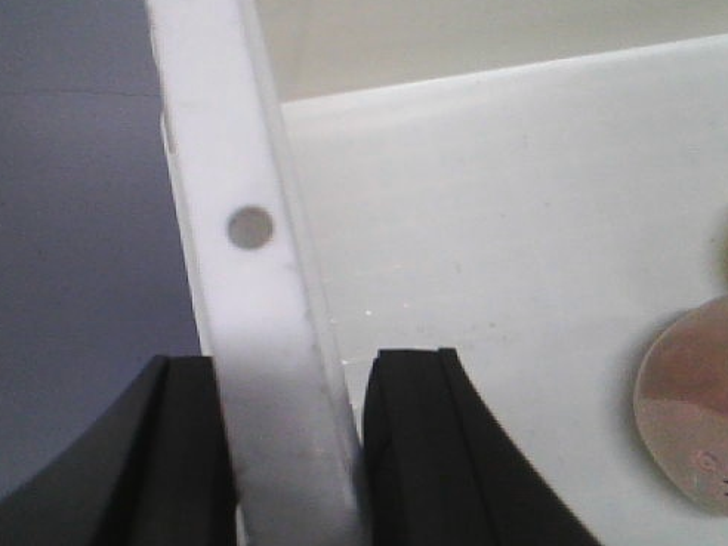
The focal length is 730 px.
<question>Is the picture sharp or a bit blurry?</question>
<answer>The picture is a bit soft and blurry, with little fine detail.</answer>
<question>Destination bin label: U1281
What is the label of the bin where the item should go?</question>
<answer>U1281</answer>
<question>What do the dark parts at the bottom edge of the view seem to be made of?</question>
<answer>black plastic or rubber</answer>
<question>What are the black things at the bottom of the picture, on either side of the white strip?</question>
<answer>the gripper's fingers</answer>
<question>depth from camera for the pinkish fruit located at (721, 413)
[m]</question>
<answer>The pinkish fruit located at (721, 413) sits about 0.269 m away.</answer>
